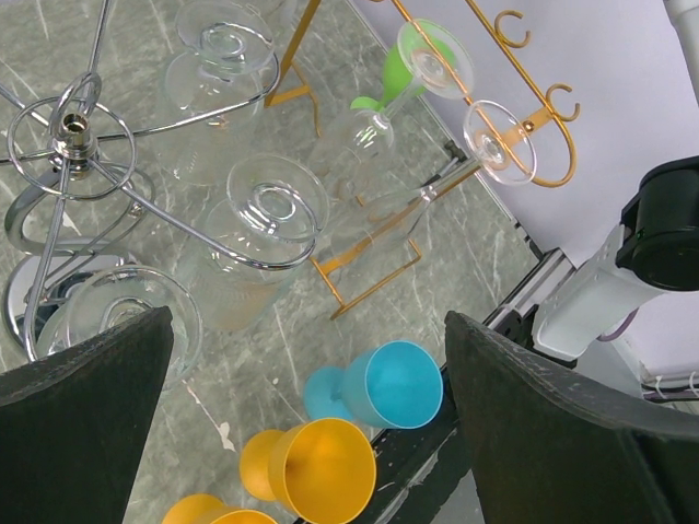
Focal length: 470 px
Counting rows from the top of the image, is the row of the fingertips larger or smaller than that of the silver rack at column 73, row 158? Larger.
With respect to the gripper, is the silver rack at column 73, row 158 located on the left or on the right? Left.
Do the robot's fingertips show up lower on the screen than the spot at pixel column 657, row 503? No.
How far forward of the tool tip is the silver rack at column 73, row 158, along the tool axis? 99 mm.
